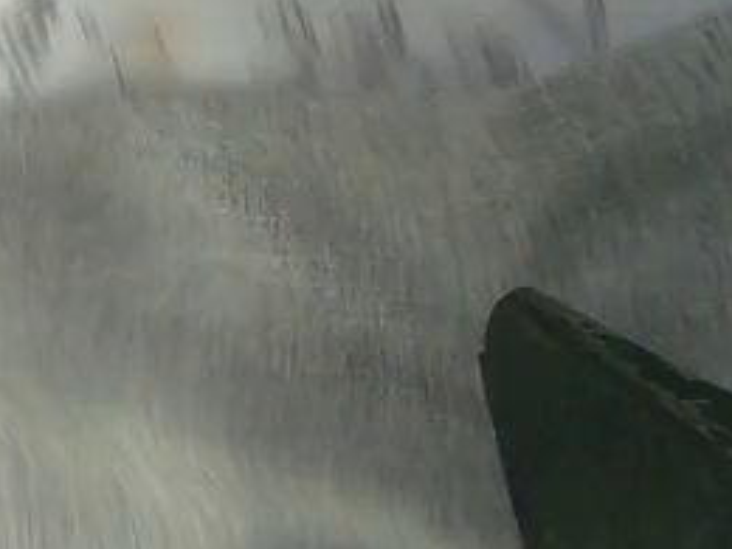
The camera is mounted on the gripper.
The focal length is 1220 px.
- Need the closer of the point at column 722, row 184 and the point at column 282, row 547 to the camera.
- the point at column 722, row 184
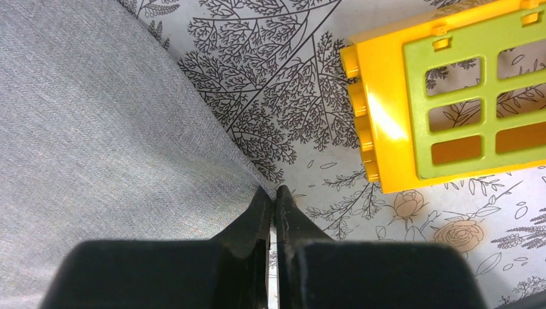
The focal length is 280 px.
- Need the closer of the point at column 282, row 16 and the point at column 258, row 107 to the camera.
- the point at column 282, row 16
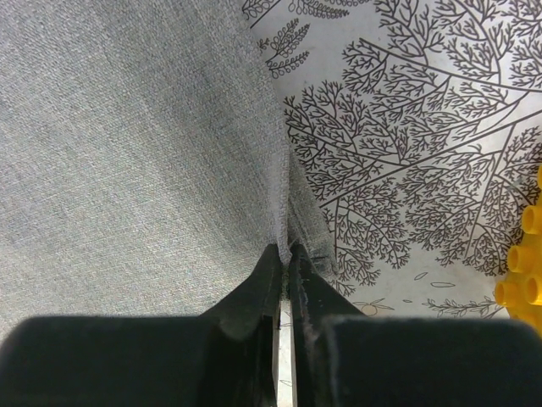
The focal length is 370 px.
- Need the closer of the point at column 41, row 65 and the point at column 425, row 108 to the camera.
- the point at column 425, row 108
